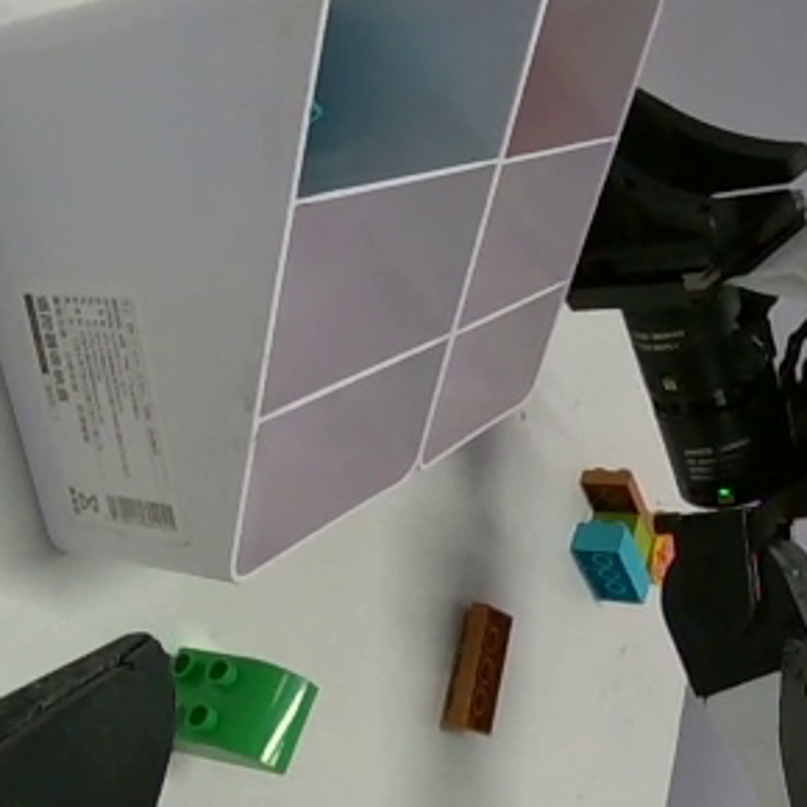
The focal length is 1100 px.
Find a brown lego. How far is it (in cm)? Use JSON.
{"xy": [471, 697], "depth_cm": 54.6}
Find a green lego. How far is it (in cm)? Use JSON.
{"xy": [237, 705], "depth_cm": 35.5}
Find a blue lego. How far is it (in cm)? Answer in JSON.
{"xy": [602, 546], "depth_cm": 66.6}
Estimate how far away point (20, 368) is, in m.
0.29
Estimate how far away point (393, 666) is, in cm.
49.9
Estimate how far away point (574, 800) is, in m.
0.71
